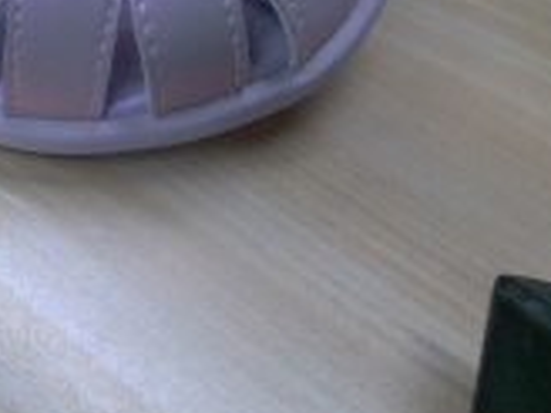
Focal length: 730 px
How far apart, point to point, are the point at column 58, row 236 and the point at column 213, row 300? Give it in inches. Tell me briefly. Somewhere around 1.1 inches.
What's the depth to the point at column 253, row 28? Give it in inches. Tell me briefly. 4.5 inches.
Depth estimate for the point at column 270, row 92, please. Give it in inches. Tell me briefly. I'd say 4.6 inches.
